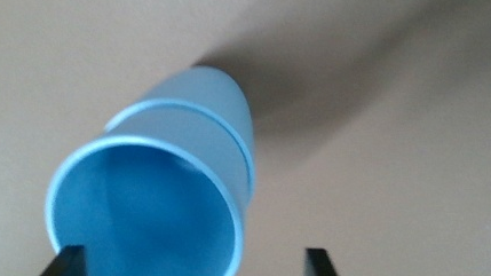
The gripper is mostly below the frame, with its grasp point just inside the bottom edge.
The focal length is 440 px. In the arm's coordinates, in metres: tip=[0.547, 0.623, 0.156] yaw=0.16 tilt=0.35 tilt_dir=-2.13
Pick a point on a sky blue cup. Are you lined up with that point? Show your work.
Sky blue cup: pixel (145, 223)
Going straight down, the gripper lands at: (262, 108)
Gap right in the image ~ -0.038 m
Gap up in the image ~ -0.014 m
Image right, in the arm's axes = (cos(yaw), sin(yaw)) = (cos(0.16), sin(0.16)) = (0.987, 0.159)
Image up, in the arm's axes = (-sin(yaw), cos(yaw)) = (-0.159, 0.987)
Move = gap right * image right + gap up * image up = -0.038 * (0.987, 0.159) + (-0.014) * (-0.159, 0.987) = (-0.035, -0.020) m
New position = tip + move = (0.547, 0.623) + (-0.035, -0.020) = (0.512, 0.603) m
Distance to move = sqrt((-0.035)**2 + (-0.020)**2) = 0.040 m
Lined up (within 0.02 m)? 0.040 >= 0.02, so no
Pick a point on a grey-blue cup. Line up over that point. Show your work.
Grey-blue cup: pixel (213, 102)
Going straight down, the gripper lands at: (262, 108)
Gap right in the image ~ -0.011 m
Gap up in the image ~ 0.039 m
Image right, in the arm's axes = (cos(yaw), sin(yaw)) = (cos(0.16), sin(0.16)) = (0.987, 0.159)
Image up, in the arm's axes = (-sin(yaw), cos(yaw)) = (-0.159, 0.987)
Move = gap right * image right + gap up * image up = -0.011 * (0.987, 0.159) + 0.039 * (-0.159, 0.987) = (-0.017, 0.037) m
New position = tip + move = (0.547, 0.623) + (-0.017, 0.037) = (0.530, 0.660) m
Distance to move = sqrt((-0.017)**2 + 0.037**2) = 0.041 m
Lined up before the move (within 0.02 m)? 0.041 >= 0.02, so no
